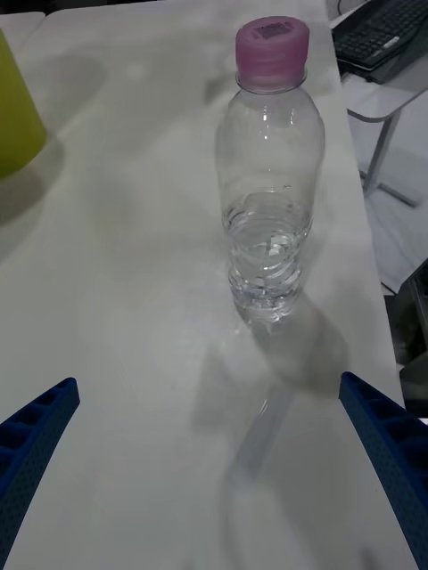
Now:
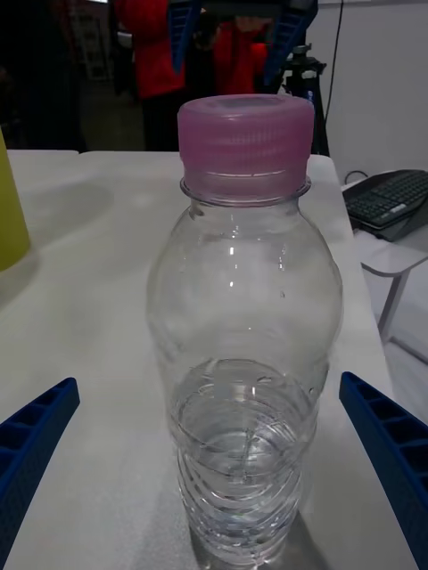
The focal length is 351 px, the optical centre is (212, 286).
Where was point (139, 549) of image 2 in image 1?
[207, 319]
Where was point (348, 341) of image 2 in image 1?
[334, 180]
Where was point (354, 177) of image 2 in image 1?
[347, 2]
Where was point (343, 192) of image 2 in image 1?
[333, 31]
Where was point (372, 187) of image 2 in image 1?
[366, 18]
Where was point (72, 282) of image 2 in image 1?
[99, 160]
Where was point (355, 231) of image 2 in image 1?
[344, 76]
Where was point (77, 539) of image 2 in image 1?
[168, 320]
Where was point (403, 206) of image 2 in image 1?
[396, 39]
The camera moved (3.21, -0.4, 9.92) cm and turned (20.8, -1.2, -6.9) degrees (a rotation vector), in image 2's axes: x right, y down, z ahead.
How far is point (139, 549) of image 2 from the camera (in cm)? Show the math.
Same point in image 1: (207, 319)
Lens distortion: small
Corrected for the turn = (207, 319) rotated by (-20.8, 1.2, 6.9) degrees = (202, 458)
Shift in y = 458 − 549 = -91 px
Pixels from centre = 458 − 286 = 172 px
Depth = (focal length × move down − pixels from centre × move ahead) / shift = (351 × (-0.4) − 172 × 9.92) / (-91) = (-140.4 − 1706.24) / (-91) = -1846.64 / (-91) = 20.3 cm
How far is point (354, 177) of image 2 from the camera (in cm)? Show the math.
Same point in image 1: (347, 2)
Lens distortion: small
Corrected for the turn = (347, 2) rotated by (-20.8, 1.2, 6.9) degrees = (352, 184)
Shift in y = 184 − 177 = 7 px, too small to triangulate
Depth ≈ 204.8 cm
